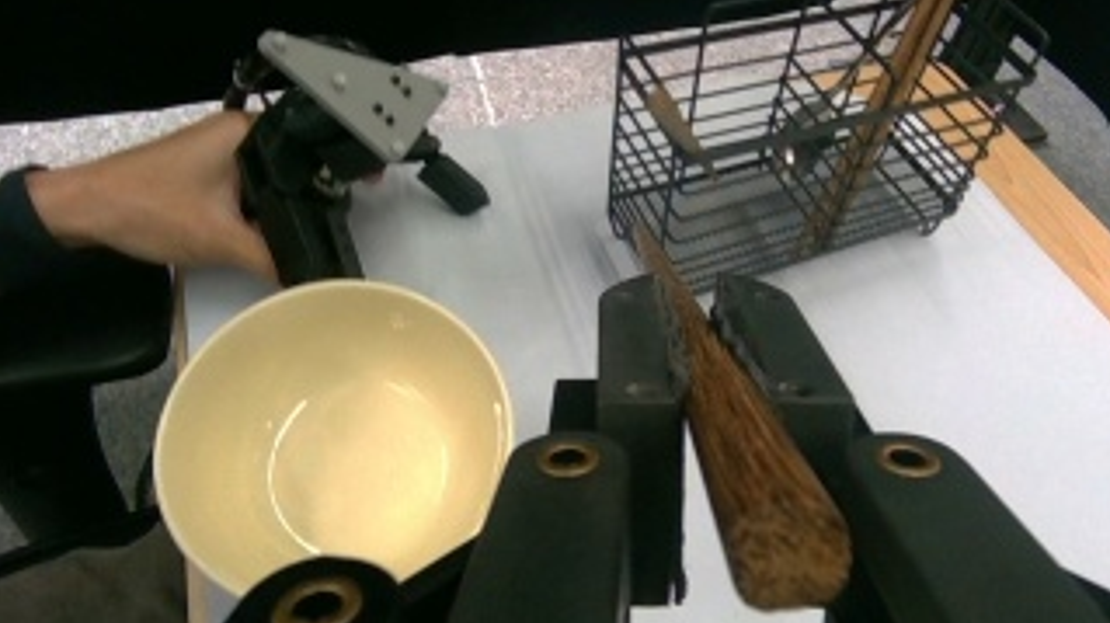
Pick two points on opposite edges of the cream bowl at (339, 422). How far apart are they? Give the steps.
Actual size ≈ 12.0 cm
Opposite edges: (155, 452), (508, 414)
Apparent size = sqrt((508 - 155)^2 + (452 - 414)^2) = 355 px
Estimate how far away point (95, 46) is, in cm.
101.5
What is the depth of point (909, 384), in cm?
41.3
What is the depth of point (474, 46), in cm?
126.0
